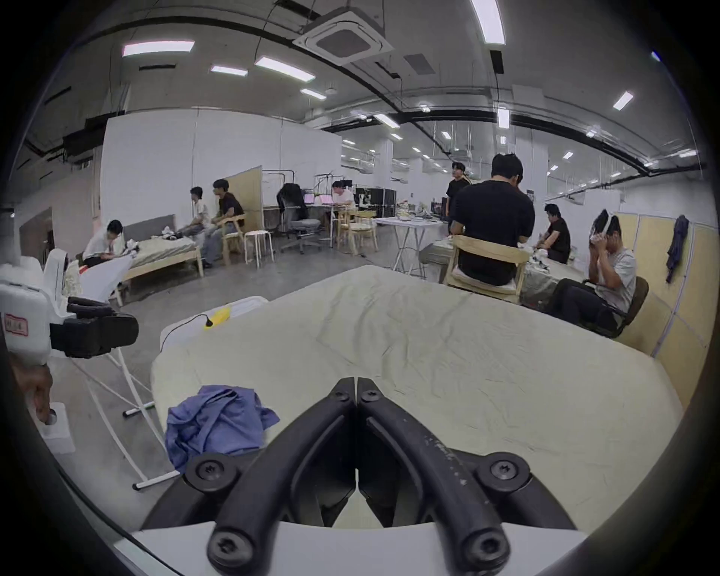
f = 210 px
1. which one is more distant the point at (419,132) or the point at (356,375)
point at (419,132)
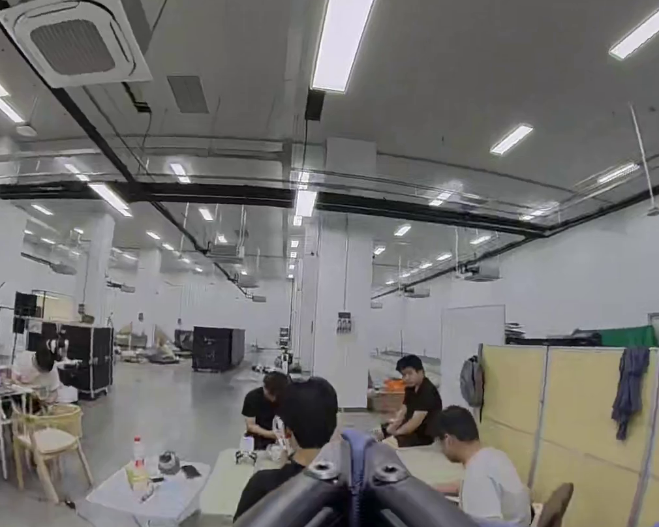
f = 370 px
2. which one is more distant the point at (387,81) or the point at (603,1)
point at (387,81)
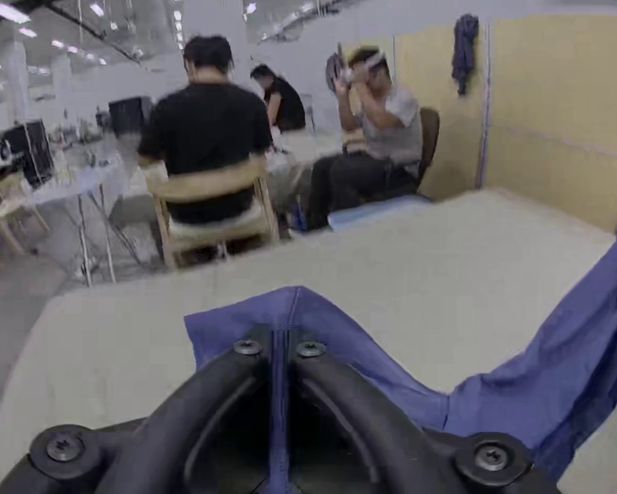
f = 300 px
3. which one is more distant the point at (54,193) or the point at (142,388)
point at (54,193)
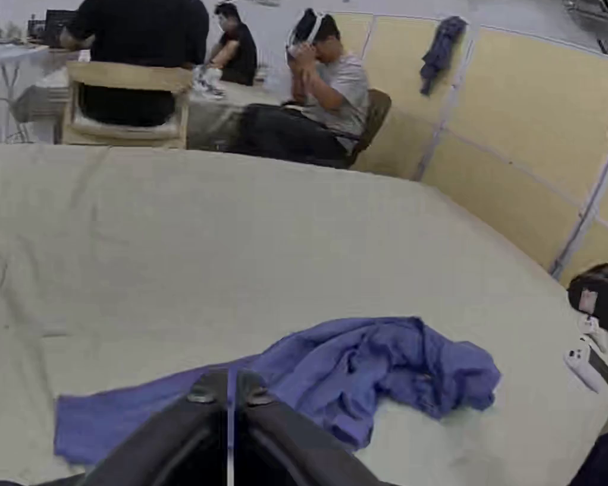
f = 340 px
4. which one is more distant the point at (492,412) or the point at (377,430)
point at (492,412)
